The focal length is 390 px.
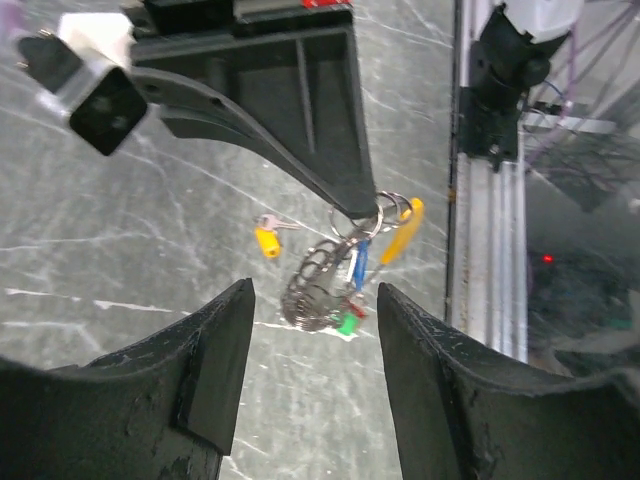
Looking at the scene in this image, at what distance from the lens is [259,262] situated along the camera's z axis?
1.639 ft

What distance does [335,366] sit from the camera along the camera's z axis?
46.1 centimetres

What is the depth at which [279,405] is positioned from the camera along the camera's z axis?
0.45 metres

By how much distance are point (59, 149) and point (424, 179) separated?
0.52 m

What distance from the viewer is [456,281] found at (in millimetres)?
491

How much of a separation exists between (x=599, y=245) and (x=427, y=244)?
22.7 cm

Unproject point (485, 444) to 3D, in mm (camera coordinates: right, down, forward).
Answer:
(27, 33, 62)

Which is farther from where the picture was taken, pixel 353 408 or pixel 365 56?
pixel 365 56

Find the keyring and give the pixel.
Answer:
[322, 285]

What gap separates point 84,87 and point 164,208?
0.35m

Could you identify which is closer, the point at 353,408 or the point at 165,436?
the point at 165,436

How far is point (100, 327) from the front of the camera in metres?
0.48

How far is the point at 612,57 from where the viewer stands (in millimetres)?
653

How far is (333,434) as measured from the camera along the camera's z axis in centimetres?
43.8

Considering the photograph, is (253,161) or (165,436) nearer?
(165,436)

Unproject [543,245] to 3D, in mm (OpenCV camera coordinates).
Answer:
(291, 4, 505)

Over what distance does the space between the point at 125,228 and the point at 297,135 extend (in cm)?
42.3

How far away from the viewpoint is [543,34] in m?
0.40
